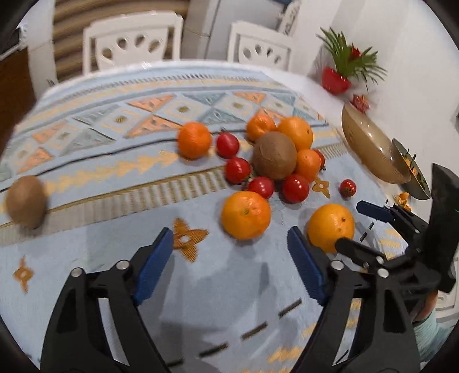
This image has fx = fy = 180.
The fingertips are thirty-two millimetres off the table.
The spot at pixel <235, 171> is nineteen millimetres above the table.
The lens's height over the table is one hundred fifty-five millimetres.
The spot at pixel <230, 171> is sixteen millimetres above the table.
